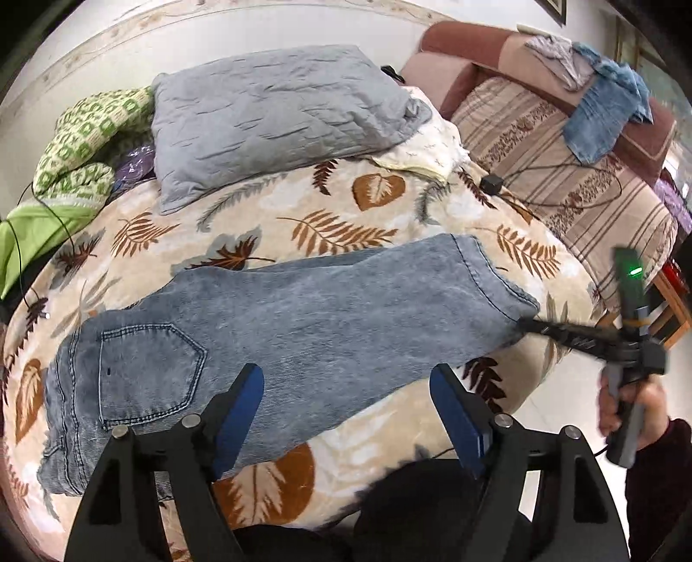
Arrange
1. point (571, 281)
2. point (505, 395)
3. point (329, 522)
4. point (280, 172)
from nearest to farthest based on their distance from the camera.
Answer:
point (329, 522) → point (505, 395) → point (571, 281) → point (280, 172)

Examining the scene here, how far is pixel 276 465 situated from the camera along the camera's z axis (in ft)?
0.653

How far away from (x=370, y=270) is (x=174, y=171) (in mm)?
434

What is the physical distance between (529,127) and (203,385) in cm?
89.6

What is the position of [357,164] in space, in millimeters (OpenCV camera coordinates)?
(30, -309, 563)

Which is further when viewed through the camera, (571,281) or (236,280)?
(571,281)

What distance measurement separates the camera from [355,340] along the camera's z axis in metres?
0.263

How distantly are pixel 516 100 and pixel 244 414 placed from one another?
3.098 ft

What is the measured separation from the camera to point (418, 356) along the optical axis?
0.257m

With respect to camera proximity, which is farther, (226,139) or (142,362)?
(226,139)

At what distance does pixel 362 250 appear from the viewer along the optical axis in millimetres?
341

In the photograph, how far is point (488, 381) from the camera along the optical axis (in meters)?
0.263

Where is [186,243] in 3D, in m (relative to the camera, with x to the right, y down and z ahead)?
(-0.258, -0.089, 0.372)

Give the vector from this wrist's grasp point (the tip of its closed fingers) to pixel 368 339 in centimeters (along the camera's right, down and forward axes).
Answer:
(2.4, 0.7, 13.5)

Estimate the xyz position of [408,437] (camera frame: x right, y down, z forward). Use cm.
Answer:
(6.2, 13.5, 22.7)

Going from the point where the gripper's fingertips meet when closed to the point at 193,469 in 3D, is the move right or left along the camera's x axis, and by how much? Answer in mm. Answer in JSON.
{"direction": "left", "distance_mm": 42}

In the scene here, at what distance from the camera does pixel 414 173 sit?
1.806ft

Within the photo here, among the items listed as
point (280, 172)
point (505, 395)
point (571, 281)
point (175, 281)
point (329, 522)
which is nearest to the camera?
point (329, 522)

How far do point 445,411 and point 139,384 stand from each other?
0.262 metres

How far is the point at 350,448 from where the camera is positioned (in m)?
0.216

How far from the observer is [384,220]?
0.434 meters

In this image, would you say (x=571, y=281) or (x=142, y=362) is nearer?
(x=142, y=362)

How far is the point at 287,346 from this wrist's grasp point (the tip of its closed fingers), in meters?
0.130

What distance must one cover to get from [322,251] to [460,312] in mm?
205

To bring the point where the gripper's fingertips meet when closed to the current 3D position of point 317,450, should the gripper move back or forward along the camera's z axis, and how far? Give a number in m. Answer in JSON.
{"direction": "forward", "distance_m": 0.080}

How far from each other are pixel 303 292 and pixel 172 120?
507 millimetres

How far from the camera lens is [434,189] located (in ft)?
1.606
